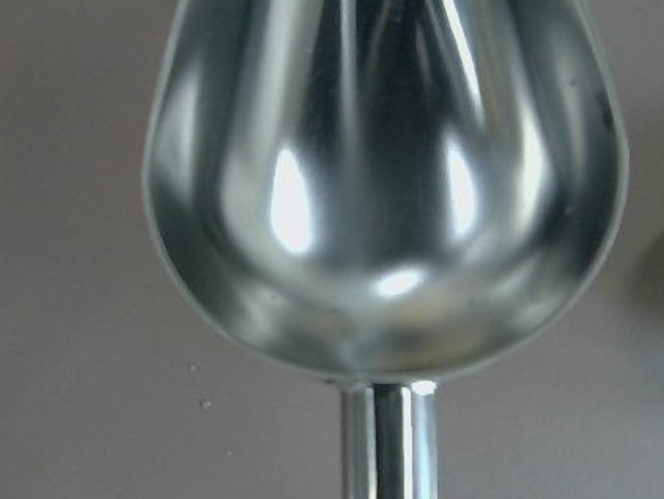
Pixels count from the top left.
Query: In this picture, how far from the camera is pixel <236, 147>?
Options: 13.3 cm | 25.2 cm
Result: 13.3 cm
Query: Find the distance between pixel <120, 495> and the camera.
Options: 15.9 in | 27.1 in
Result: 15.9 in
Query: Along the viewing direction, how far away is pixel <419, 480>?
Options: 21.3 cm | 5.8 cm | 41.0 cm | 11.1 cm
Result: 11.1 cm
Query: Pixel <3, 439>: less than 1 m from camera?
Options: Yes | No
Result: Yes
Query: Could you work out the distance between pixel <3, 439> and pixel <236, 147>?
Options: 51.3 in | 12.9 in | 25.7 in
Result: 12.9 in
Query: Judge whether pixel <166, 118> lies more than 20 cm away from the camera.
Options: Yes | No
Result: No
